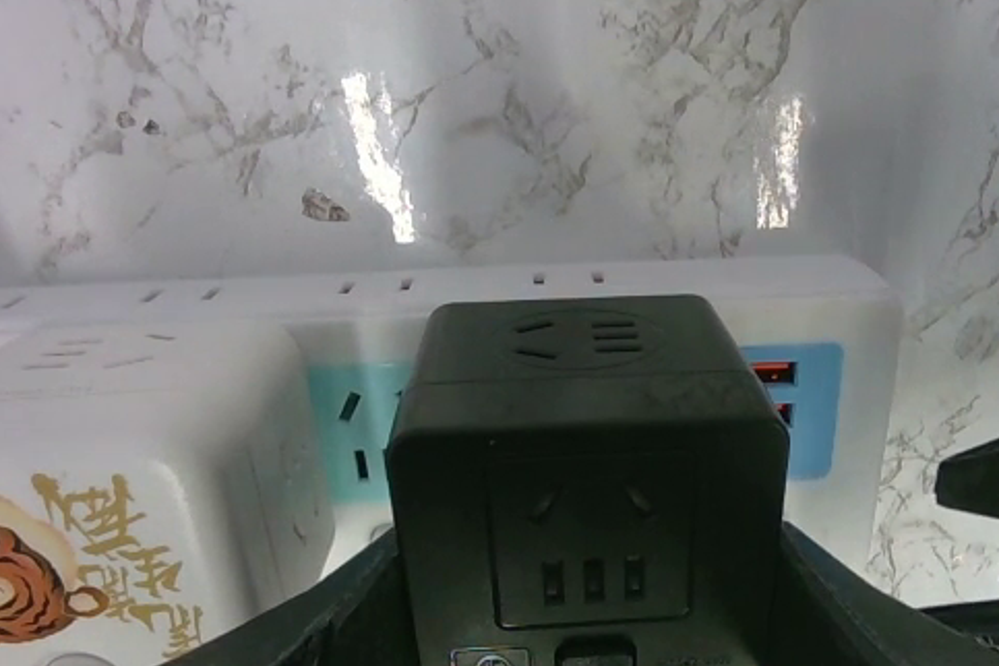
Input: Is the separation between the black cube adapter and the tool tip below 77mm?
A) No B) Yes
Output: B)
